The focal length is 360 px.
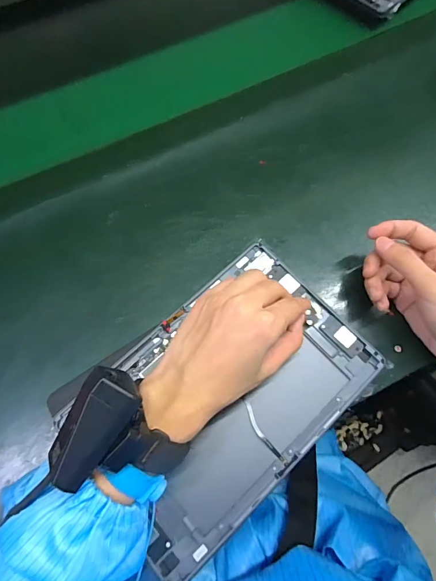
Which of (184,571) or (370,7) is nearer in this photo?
(184,571)

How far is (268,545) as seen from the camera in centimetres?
36.9

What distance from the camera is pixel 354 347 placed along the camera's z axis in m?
0.343

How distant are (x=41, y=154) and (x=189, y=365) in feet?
1.290

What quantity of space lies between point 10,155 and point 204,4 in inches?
17.48

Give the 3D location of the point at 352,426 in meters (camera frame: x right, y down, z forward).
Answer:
(0.327, 0.327, 0.902)

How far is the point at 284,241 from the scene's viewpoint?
40.3cm

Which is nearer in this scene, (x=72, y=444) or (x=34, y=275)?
(x=72, y=444)

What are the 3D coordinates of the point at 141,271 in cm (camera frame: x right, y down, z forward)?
(-8.5, -2.2, 40.0)

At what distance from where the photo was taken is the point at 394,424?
953 mm

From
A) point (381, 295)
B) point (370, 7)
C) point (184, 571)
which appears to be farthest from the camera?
point (370, 7)

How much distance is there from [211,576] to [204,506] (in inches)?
4.46

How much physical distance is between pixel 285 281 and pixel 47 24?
0.596m

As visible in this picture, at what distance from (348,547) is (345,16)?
2.107 feet

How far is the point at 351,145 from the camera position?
1.477 feet

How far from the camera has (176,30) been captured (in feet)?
2.121

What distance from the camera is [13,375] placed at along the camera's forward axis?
36.9cm

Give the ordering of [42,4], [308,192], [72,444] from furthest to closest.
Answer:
[42,4] > [308,192] > [72,444]

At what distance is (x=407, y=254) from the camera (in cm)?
32.3

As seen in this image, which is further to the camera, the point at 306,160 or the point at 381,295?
the point at 306,160

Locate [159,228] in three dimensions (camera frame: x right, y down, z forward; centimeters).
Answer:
(-6.8, -7.3, 41.5)

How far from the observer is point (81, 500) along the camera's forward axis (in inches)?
9.52
